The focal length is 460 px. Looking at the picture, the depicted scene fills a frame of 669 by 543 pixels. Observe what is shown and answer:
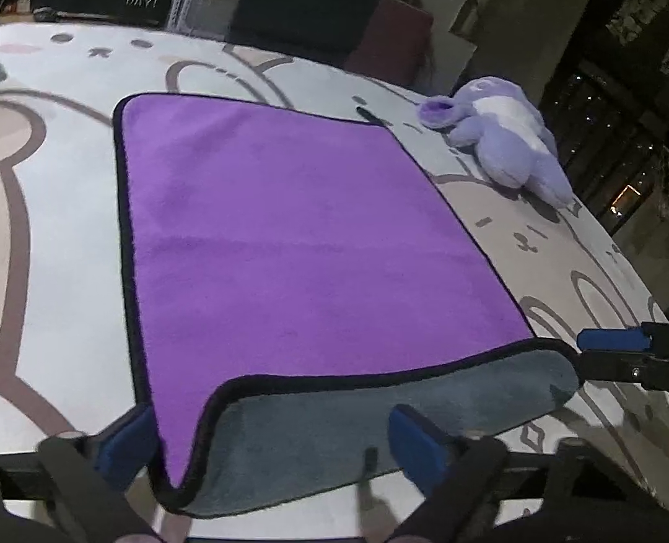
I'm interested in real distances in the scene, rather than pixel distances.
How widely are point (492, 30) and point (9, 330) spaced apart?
10.704 feet

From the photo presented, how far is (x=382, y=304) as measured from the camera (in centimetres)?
29.0

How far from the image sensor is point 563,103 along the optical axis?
9.012 feet

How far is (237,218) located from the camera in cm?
28.1

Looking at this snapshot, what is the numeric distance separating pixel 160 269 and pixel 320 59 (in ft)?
3.85

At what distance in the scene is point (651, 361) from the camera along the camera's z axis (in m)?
0.27

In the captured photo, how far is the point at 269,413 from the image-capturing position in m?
0.18

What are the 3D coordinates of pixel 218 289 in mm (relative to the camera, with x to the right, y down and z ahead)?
(-60, 9, 236)

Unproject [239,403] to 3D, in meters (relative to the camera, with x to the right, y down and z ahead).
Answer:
(-0.037, 0.052, 0.175)

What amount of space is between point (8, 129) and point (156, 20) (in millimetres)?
1855

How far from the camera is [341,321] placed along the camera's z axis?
0.26 meters

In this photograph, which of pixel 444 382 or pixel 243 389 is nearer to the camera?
pixel 243 389

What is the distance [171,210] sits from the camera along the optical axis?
0.26m

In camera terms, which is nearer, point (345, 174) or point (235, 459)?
point (235, 459)

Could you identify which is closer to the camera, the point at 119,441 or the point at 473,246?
the point at 119,441

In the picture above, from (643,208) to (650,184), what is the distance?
31.7 cm

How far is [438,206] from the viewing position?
418mm
